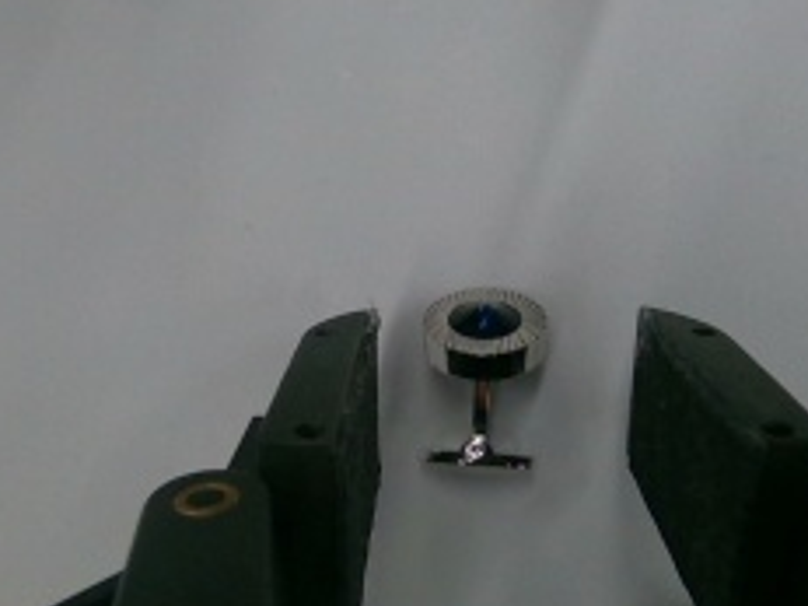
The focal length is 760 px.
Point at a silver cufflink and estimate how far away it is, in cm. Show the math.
Position in the image: (484, 324)
Edge pixels: (486, 288), (486, 464)
Span in pixels = 464 - 288 = 176 px
Actual span: about 2.8 cm
Depth = focal length * actual span / span in pixels = 760 * 2.8 / 176 = 12.1 cm
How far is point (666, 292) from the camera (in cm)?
12.1
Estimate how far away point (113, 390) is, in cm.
12.6
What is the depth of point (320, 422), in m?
0.075
